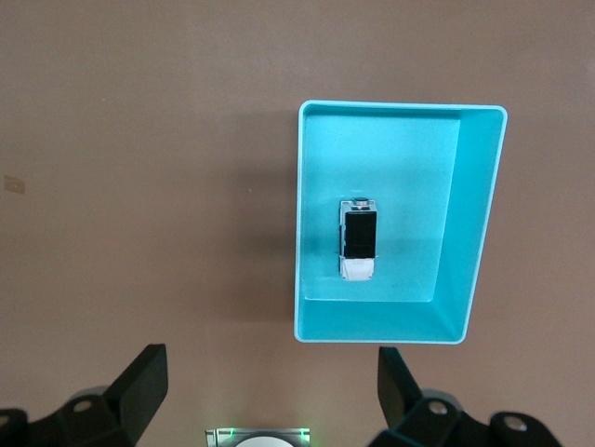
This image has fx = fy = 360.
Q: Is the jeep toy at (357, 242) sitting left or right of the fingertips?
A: Should be right.
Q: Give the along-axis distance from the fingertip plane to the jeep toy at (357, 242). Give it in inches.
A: About 13.7 in.
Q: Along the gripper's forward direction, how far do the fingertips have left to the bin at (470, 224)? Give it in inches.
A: Close to 12.5 in.
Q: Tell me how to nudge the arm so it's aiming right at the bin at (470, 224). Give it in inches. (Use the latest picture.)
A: Move the gripper 9.5 in right and 0.9 in up.
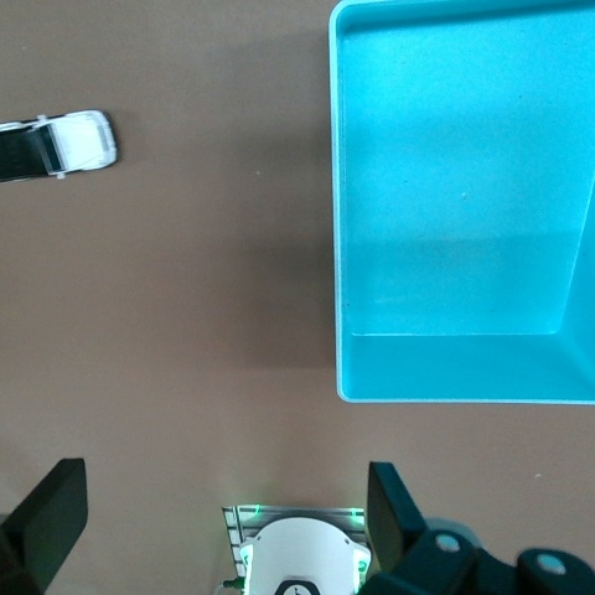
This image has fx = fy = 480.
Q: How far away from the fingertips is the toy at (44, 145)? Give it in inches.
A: Distance is 15.2 in.
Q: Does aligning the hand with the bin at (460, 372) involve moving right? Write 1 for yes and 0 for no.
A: 1
